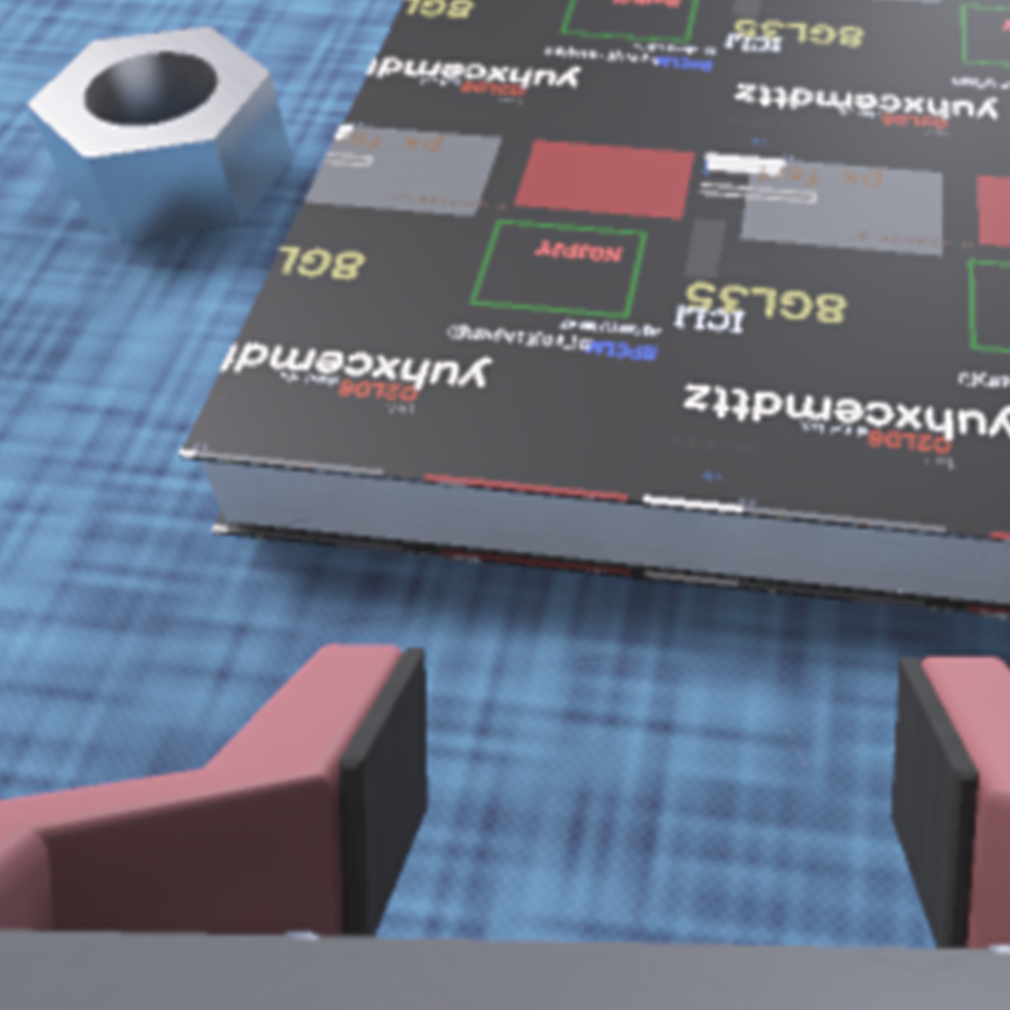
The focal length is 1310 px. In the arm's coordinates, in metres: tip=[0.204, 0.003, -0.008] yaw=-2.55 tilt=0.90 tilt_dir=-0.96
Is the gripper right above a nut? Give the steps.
Nut: at (171, 160)
Where the gripper would land if lowered straight down: (663, 925)
Gap right in the image: about -0.093 m
Gap up in the image: about 0.132 m
Image right, in the arm's axes = (cos(yaw), sin(yaw)) = (cos(-2.55), sin(-2.55)) = (-0.830, -0.558)
Image up, in the arm's axes = (-sin(yaw), cos(yaw)) = (0.558, -0.830)
Move = gap right * image right + gap up * image up = -0.093 * (-0.830, -0.558) + 0.132 * (0.558, -0.830) = (0.151, -0.058) m
Target = tip + move = (0.204, 0.003) + (0.151, -0.058) = (0.355, -0.055) m
Length of the move = sqrt(0.151^2 + (-0.058)^2) = 0.162 m
Lined up (within 0.02 m)? 0.162 >= 0.02, so no
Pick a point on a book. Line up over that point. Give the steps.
Book: at (794, 228)
Where the gripper would land if lowered straight down: (663, 925)
Gap right in the image: about 0.020 m
Gap up in the image: about 0.113 m
Image right, in the arm's axes = (cos(yaw), sin(yaw)) = (cos(-2.55), sin(-2.55)) = (-0.830, -0.558)
Image up, in the arm's axes = (-sin(yaw), cos(yaw)) = (0.558, -0.830)
Move = gap right * image right + gap up * image up = 0.020 * (-0.830, -0.558) + 0.113 * (0.558, -0.830) = (0.046, -0.105) m
Target = tip + move = (0.204, 0.003) + (0.046, -0.105) = (0.250, -0.102) m
Length of the move = sqrt(0.046^2 + (-0.105)^2) = 0.115 m
Already lined up (within 0.02 m)? 0.115 >= 0.02, so no
